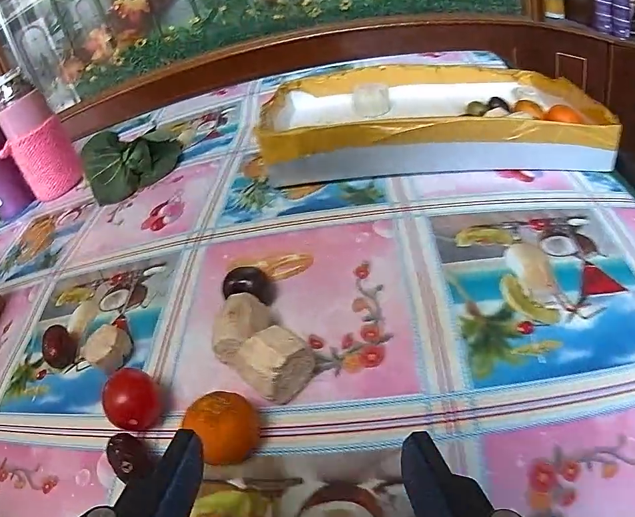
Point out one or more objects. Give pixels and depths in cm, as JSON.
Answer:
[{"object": "small orange", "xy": [221, 427], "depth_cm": 14.5}, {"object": "desk", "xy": [607, 377], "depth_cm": 15.0}, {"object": "red tomato", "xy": [131, 399], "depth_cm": 16.4}, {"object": "dark date", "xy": [128, 455], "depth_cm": 14.8}]

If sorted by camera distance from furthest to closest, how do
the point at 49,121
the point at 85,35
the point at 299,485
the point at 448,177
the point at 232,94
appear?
the point at 85,35, the point at 232,94, the point at 49,121, the point at 448,177, the point at 299,485

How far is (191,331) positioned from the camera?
0.221 meters

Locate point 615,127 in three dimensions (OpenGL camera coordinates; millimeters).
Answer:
(234, 115, -251)

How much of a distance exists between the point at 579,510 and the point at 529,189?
0.222 metres

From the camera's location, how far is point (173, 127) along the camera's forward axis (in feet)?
1.643

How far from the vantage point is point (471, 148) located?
0.920ft

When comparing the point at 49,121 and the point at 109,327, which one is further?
the point at 49,121

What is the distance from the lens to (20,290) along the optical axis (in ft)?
0.997

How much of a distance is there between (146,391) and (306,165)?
0.198m

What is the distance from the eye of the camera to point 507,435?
0.142 m

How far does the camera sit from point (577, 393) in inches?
5.84

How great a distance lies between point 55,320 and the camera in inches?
10.18

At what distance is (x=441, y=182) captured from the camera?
11.42 inches

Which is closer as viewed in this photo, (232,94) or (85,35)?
(232,94)

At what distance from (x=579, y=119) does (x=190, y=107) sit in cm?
47.9

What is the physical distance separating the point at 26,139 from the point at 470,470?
544 millimetres

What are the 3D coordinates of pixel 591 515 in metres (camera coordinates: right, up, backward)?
(0.107, -0.090, -0.106)
